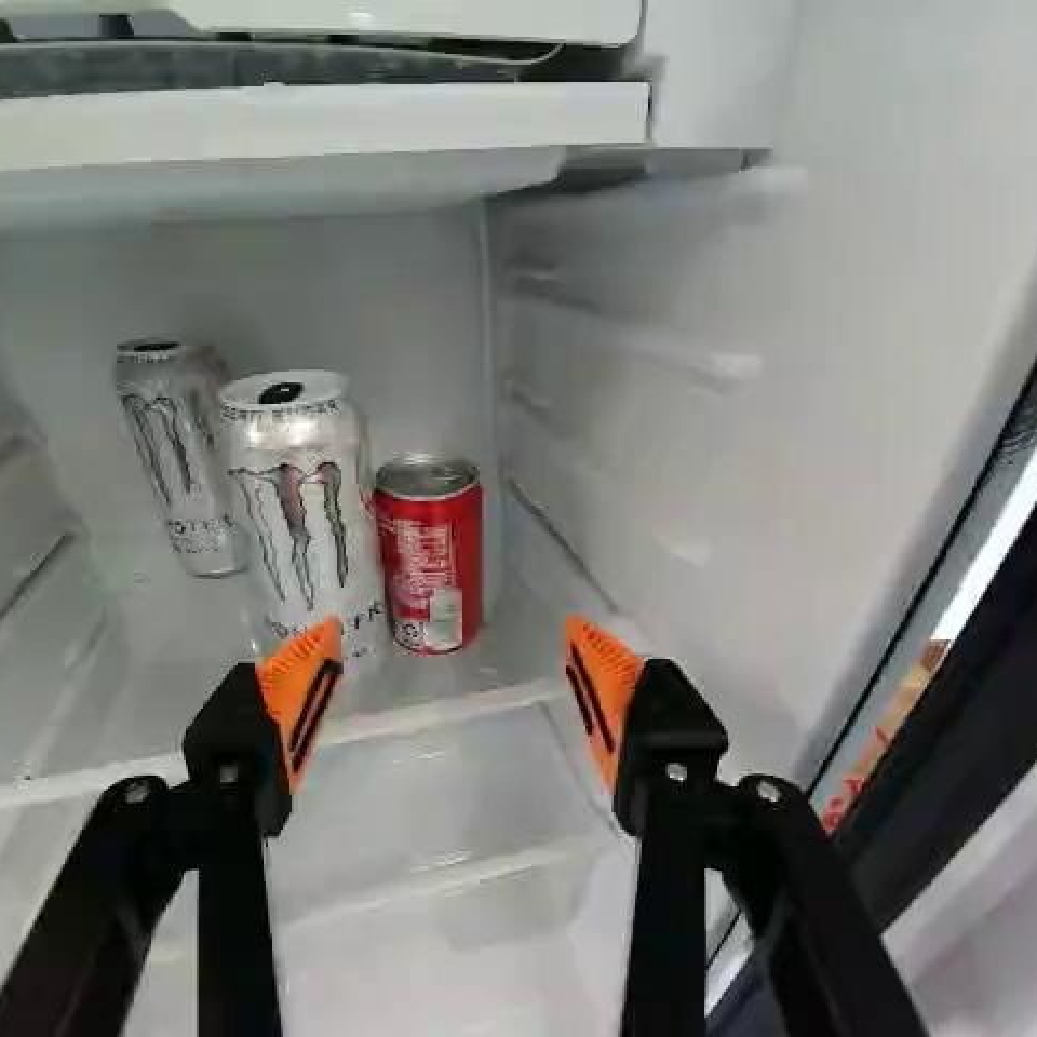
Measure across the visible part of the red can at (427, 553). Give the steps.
Physical size ≈ 10.9 cm
Edges: (427, 459), (427, 653)
Apparent size = 653 − 459 = 194 px
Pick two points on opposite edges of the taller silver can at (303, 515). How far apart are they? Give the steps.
Physical size ≈ 5.7 cm
Edges: (239, 523), (368, 508)
Apparent size = √((368 − 239)² + (523 − 508)²) = 130 px
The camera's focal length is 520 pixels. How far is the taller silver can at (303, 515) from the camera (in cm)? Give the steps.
Distance = focal length × physical size ÷ apparent size = 520 × 5.7 ÷ 130 = 22.8 cm
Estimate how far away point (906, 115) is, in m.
0.128
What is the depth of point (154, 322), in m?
0.372
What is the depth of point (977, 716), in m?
0.144
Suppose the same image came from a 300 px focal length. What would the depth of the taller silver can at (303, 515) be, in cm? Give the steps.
Distance = focal length × physical size ÷ apparent size = 300 × 5.7 ÷ 130 = 13.2 cm
